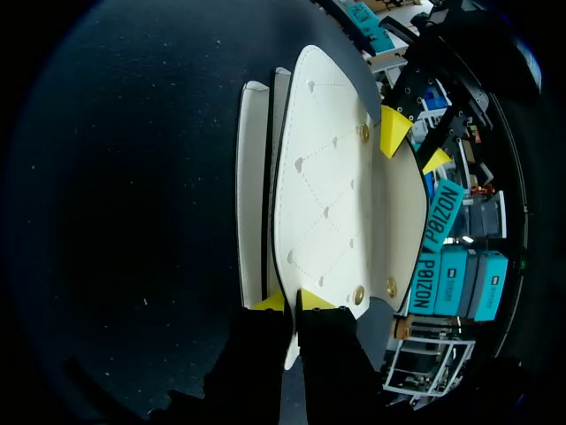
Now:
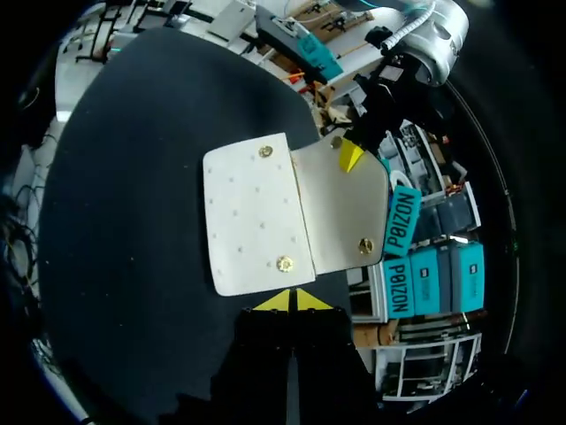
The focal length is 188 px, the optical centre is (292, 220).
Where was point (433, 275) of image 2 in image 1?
[459, 278]
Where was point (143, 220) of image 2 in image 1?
[171, 201]
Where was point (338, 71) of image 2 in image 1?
[388, 45]
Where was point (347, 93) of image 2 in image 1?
[383, 70]
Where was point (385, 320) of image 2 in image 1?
[404, 314]
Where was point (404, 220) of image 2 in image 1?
[444, 215]
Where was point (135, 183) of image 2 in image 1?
[157, 109]
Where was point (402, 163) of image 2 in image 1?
hidden
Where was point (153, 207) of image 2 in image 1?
[197, 168]
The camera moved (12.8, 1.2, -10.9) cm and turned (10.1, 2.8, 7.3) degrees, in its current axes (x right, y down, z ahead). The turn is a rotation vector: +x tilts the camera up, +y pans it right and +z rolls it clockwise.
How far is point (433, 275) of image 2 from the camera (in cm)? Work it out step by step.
Match in image 1: (459, 278)
Lens distortion: too large to triangulate
Estimated depth ≈ 72.7 cm
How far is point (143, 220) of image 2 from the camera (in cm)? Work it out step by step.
Match in image 1: (171, 201)
Lens distortion: too large to triangulate
Estimated depth ≈ 18.6 cm
